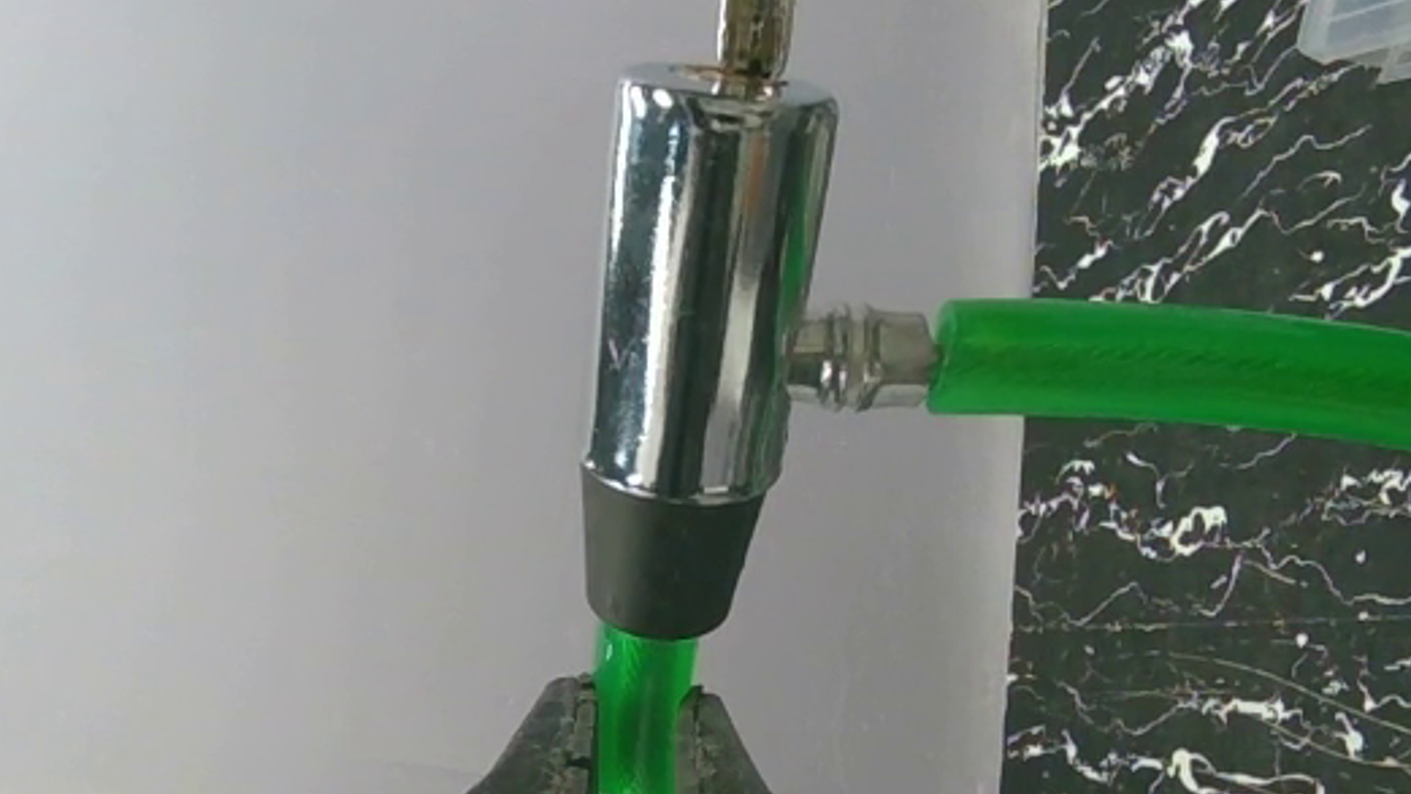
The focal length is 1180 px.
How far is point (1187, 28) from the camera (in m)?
0.689
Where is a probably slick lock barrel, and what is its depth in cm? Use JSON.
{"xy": [727, 136], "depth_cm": 10.0}
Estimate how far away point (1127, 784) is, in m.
0.661
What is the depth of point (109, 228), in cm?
68.9
